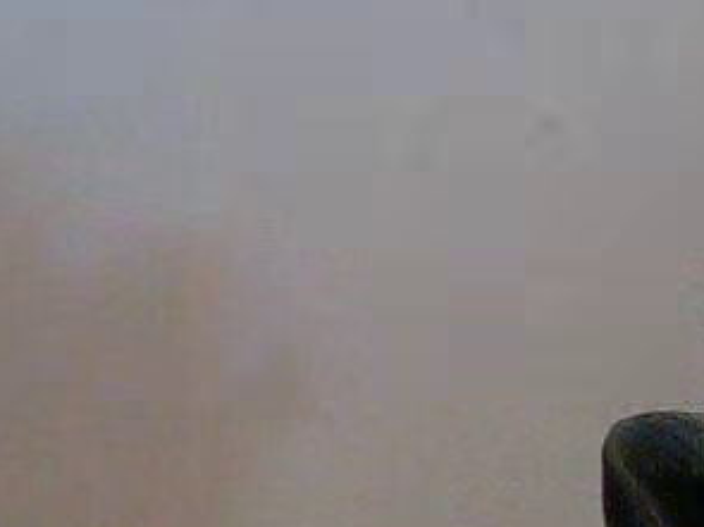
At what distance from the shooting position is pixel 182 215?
427 millimetres

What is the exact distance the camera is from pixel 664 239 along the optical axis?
42.5cm

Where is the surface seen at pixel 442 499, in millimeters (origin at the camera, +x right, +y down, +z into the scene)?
(48, 128, 523)

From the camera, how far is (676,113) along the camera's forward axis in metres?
0.390

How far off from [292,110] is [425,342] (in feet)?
0.434

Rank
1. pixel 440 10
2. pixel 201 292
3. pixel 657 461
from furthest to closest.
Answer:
pixel 201 292 → pixel 440 10 → pixel 657 461

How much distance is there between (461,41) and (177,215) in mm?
141

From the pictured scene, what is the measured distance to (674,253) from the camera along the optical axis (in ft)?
1.404

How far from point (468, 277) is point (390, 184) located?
5.9cm

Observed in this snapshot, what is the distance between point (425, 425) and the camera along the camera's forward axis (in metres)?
0.493

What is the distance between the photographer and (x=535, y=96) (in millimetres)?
388

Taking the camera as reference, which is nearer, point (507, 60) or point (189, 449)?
point (507, 60)

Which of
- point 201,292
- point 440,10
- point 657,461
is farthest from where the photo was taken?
point 201,292

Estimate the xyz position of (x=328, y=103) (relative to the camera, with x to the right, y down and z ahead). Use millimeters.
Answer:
(-11, -63, 393)

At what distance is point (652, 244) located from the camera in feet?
1.396

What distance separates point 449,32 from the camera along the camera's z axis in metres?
0.374

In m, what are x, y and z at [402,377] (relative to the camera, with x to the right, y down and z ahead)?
(0.023, 0.056, 0.475)

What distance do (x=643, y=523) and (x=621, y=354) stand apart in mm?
375

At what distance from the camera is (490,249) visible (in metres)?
0.431

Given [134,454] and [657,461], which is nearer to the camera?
[657,461]

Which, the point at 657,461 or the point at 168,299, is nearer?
the point at 657,461

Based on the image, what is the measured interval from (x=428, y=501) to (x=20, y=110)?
0.293m

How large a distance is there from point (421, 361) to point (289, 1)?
7.25 inches
